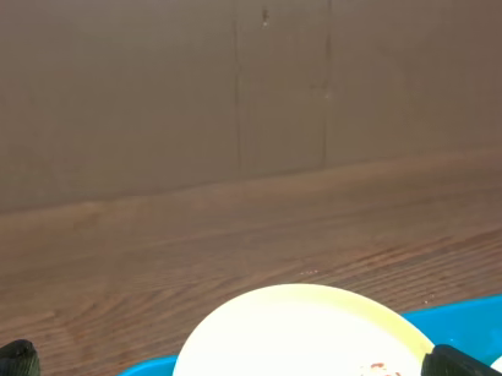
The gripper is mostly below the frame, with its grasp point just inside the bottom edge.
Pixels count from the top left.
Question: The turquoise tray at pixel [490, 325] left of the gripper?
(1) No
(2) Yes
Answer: 1

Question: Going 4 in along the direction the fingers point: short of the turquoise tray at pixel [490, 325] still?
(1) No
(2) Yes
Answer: 2

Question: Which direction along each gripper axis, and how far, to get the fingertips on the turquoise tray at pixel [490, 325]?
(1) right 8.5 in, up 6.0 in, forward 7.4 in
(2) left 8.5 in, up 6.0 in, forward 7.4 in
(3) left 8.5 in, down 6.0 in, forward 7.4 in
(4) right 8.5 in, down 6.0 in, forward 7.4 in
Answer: 4

